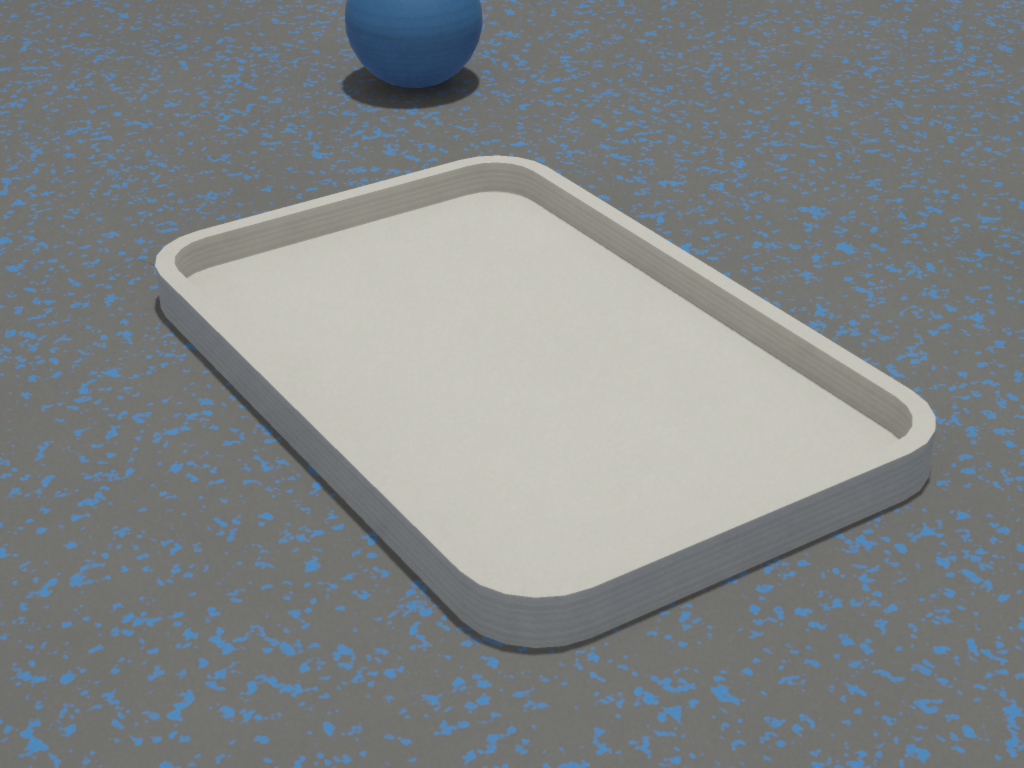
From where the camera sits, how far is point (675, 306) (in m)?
0.406

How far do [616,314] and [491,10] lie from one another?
22.8 cm

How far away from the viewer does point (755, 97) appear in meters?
0.526

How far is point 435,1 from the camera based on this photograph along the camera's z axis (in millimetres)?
508

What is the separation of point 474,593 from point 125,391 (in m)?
0.117

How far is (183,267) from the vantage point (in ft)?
1.373

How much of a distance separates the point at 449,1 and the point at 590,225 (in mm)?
111

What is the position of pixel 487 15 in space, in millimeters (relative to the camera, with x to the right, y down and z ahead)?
(-9, -129, 593)

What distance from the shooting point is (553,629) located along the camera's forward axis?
303mm

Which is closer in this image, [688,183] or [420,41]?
[688,183]

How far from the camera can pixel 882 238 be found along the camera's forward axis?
0.442 metres

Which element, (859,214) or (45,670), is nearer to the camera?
(45,670)

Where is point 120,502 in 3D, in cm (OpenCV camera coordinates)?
(-8.0, 2.4, 34.5)

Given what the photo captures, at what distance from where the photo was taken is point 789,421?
362 millimetres

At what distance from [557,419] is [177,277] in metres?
0.103

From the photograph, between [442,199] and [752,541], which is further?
[442,199]

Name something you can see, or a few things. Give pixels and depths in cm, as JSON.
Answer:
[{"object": "tray", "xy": [540, 393], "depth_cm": 37.3}]

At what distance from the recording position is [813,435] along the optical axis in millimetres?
357
